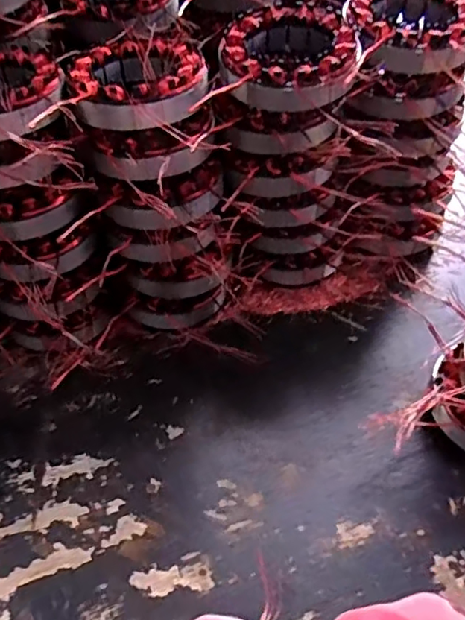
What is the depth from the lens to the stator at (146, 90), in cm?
36.2
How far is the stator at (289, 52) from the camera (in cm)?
37.7
